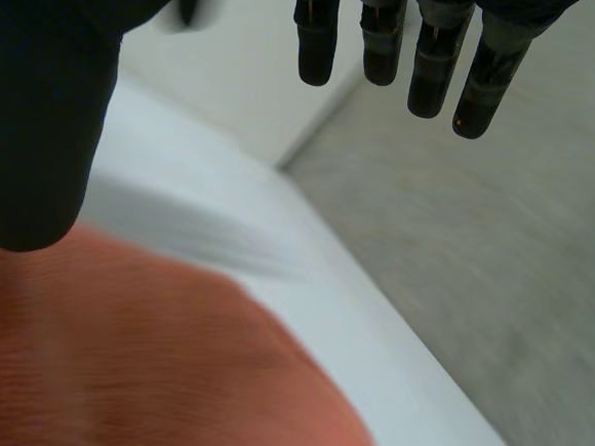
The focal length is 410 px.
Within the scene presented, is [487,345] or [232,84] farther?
[232,84]

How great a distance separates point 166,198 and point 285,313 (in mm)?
161

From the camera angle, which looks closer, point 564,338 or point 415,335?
point 564,338

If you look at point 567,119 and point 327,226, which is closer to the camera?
point 567,119

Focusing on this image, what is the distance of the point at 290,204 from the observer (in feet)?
2.403

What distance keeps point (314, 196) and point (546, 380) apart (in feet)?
1.762

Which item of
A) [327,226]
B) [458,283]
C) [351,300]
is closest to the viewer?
[351,300]

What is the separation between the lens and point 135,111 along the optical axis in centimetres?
53.2

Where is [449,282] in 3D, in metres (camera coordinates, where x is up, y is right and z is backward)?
(-0.099, 0.253, -0.667)

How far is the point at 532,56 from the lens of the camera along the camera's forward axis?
684mm

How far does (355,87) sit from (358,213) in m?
0.297

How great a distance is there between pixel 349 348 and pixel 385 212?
39.8 centimetres

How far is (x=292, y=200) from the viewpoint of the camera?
778 mm

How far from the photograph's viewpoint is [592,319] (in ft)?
1.771

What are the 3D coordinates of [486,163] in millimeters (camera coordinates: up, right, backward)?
(101, 322, -683)

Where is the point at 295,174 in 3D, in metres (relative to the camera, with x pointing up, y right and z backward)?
(0.112, -0.003, -0.940)

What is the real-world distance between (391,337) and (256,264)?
246 millimetres

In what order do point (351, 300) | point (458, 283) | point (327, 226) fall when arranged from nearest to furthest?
point (351, 300), point (458, 283), point (327, 226)

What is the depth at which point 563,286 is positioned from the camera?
0.570m

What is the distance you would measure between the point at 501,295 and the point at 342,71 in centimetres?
54.2

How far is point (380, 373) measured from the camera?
1.417 ft

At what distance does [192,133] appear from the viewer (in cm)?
63.0

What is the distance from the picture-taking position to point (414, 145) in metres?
0.775
